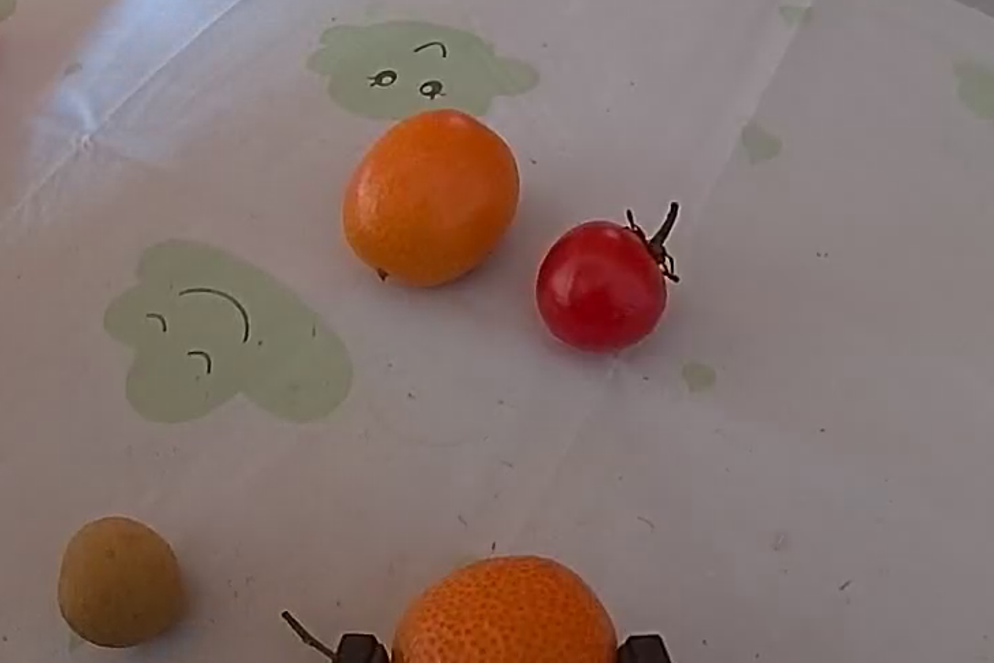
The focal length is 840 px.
1. Assuming they are the same real size, which would fill more of this camera's frame, the orange near (505,655) or the red tomato near (603,280)?
the orange
2. If the red tomato near (603,280) were moved to exactly where the orange near (505,655) is, would it look bigger in the photo?
yes
